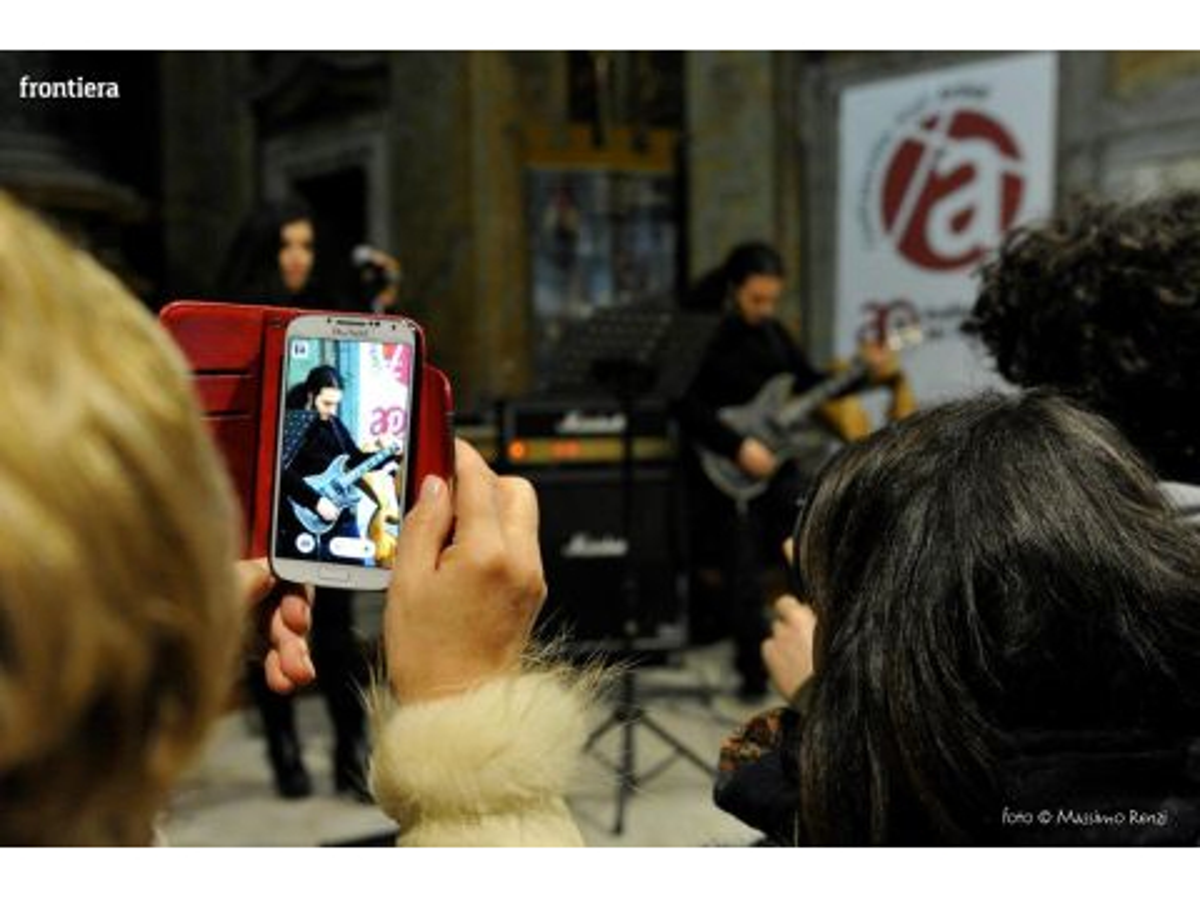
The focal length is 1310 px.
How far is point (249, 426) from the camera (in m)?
0.821
